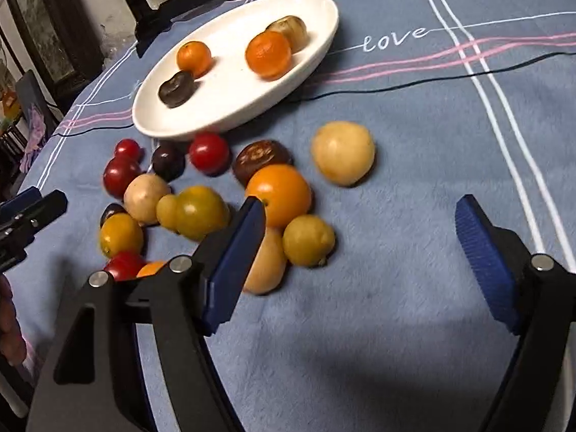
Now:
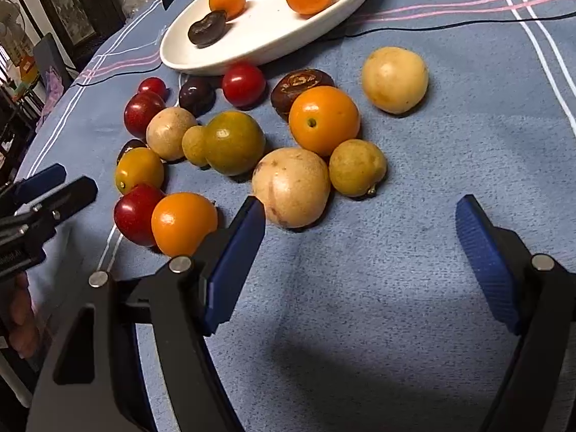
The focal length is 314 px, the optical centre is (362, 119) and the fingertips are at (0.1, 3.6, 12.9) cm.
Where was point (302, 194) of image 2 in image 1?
[261, 265]
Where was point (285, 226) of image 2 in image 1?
[250, 292]
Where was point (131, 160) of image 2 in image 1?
[112, 225]
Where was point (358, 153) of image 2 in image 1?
[307, 230]
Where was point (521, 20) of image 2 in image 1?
[473, 75]
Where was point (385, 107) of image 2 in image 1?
[334, 180]
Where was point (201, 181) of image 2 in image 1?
[177, 246]
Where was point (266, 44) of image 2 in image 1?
[227, 115]
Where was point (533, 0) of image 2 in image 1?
[486, 51]
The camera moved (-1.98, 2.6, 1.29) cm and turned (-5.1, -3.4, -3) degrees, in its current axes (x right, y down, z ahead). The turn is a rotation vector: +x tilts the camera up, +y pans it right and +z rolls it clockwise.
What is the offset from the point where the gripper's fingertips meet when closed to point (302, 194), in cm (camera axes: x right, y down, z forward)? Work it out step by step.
Match in image 1: (261, 265)
Lens distortion: too large to triangulate
Depth: about 13.6 cm
Right of the camera = (x - centre x) * depth / focal length = (302 - 362) * 13.6 / 314 = -2.6 cm
Down from the camera = (y - centre y) * depth / focal length = (194 - 119) * 13.6 / 314 = 3.2 cm
From the fingertips = (right, down, depth) - fingertips = (-2.6, 3.2, 13.6) - (0.1, 3.6, 12.9) = (-2.7, -0.4, 0.7) cm
Would the fingertips close on that exact spot? maybe
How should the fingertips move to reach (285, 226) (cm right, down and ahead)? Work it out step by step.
Match in image 1: (250, 292)
Lens distortion: too large to triangulate
Depth: about 14.0 cm
Right of the camera: about -3.7 cm
Down from the camera: about 5.1 cm
From the fingertips = (right, down, depth) - fingertips = (-3.7, 5.1, 14.0) - (0.1, 3.6, 12.9) = (-3.8, 1.5, 1.1) cm
Would the fingertips close on that exact spot? maybe
